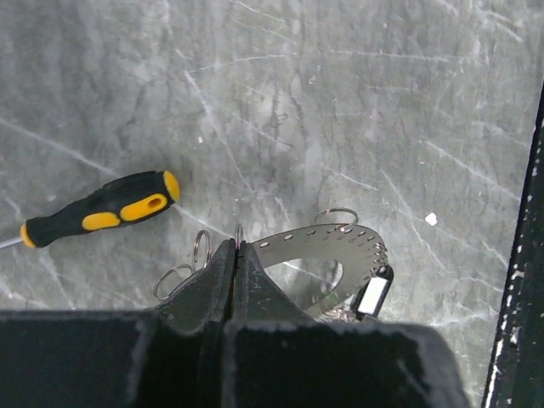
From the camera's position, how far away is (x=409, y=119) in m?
0.272

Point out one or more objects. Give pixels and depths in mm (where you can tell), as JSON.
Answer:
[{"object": "large grey toothed metal keyring", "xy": [331, 243]}, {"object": "grey marbled tabletop", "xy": [321, 102], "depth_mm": 260}, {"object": "yellow-and-black-handled screwdriver", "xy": [99, 208], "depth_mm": 220}]

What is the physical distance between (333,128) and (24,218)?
222mm

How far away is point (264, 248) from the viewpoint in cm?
20.3

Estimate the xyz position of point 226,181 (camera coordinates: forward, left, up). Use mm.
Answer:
(257, 32, 16)

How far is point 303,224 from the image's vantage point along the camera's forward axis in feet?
0.882

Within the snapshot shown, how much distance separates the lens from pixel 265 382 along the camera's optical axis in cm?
3.0

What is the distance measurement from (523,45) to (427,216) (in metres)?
0.144

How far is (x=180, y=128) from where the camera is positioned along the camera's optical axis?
248 mm

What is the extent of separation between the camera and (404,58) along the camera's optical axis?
0.872 ft

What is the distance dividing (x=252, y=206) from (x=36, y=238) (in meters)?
0.142

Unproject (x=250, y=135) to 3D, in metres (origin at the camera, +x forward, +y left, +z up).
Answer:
(0.255, 0.015, 0.048)

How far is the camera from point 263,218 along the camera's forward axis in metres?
0.264

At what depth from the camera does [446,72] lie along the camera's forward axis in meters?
0.272

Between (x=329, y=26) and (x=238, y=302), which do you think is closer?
(x=238, y=302)

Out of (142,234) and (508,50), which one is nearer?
(142,234)

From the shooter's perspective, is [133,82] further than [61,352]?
Yes

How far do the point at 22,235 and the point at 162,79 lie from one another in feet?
0.443
